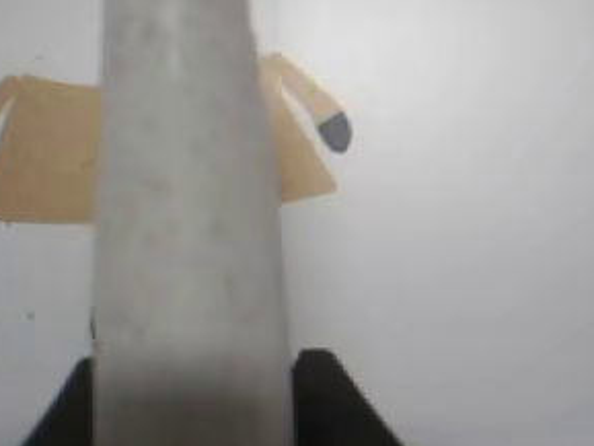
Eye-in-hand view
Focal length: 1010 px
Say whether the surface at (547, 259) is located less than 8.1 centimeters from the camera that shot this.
No.

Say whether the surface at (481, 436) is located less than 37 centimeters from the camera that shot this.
Yes.

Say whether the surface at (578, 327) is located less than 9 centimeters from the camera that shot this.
No.

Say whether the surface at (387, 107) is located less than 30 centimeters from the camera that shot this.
Yes.

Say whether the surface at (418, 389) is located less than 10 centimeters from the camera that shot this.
No.

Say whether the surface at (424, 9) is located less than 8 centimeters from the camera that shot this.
No.

